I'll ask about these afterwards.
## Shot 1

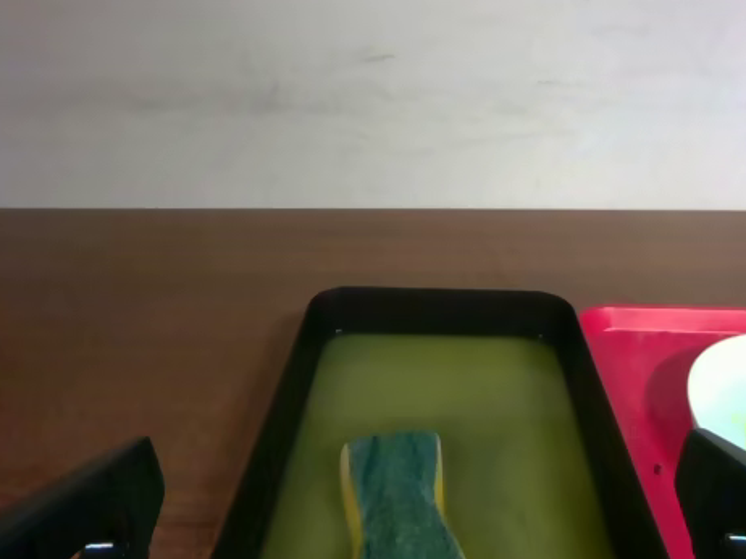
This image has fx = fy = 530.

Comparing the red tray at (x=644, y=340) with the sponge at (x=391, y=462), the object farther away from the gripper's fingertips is the red tray.
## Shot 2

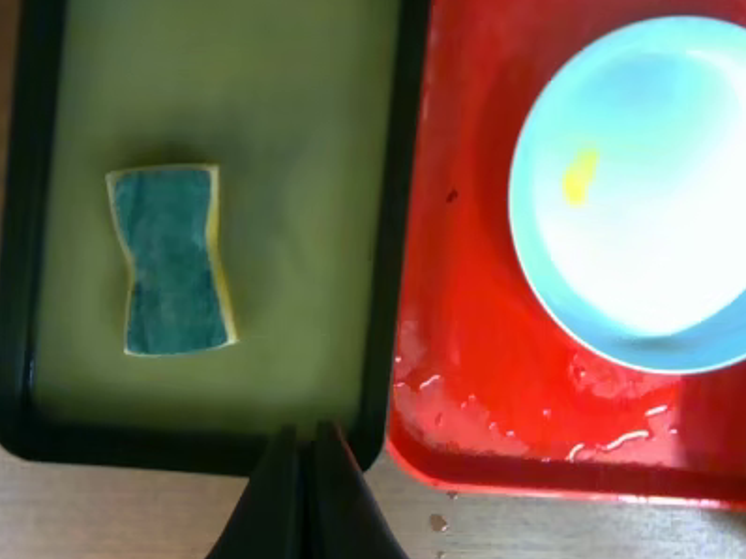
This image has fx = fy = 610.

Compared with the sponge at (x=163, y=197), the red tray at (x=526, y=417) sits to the right in the photo.
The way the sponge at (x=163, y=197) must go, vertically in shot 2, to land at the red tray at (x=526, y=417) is down.
